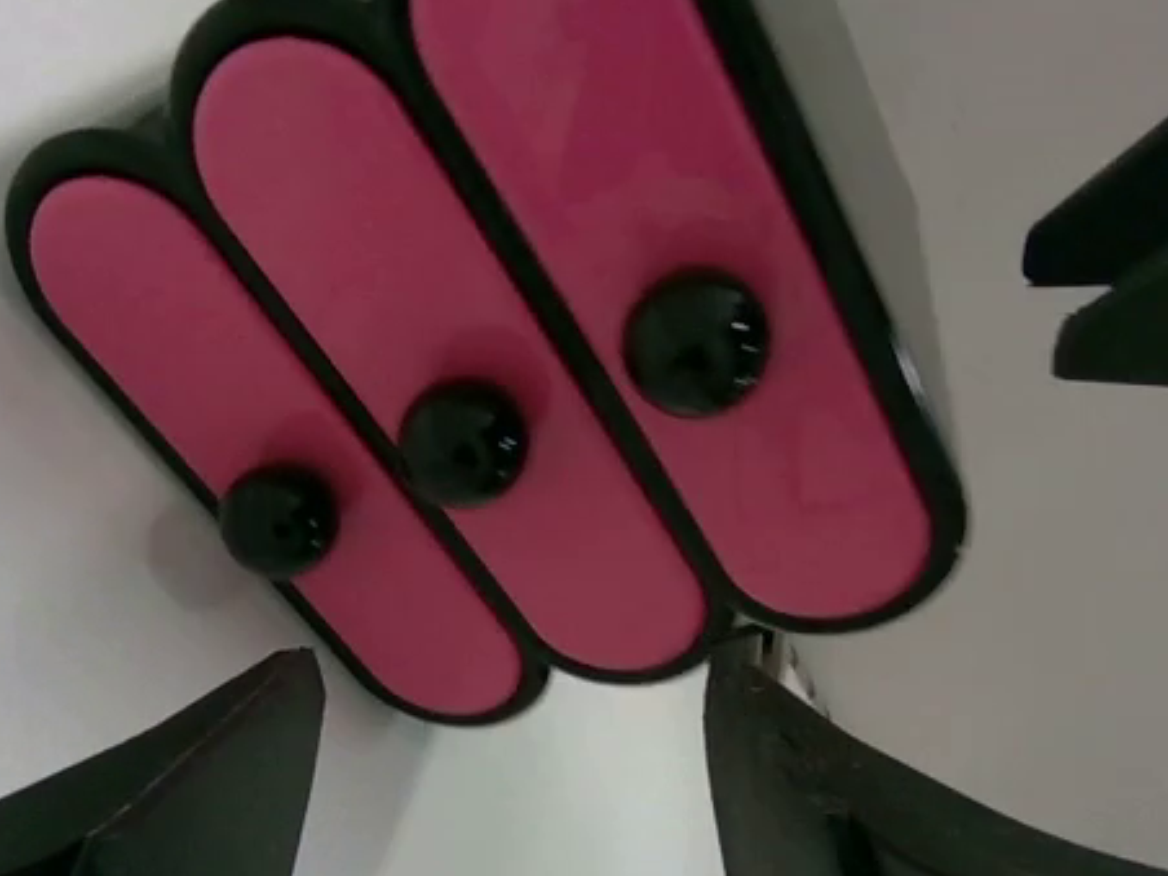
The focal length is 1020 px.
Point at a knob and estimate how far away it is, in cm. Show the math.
Location: (696, 337)
Endpoints: (697, 272), (697, 417)
Span in pixels = 417 − 272 = 145 px
True span ≈ 2.8 cm
Distance = focal length × true span / span in pixels = 1020 × 2.8 / 145 = 19.7 cm
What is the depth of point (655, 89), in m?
0.179
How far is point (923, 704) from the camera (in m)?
0.688
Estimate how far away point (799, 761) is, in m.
0.100
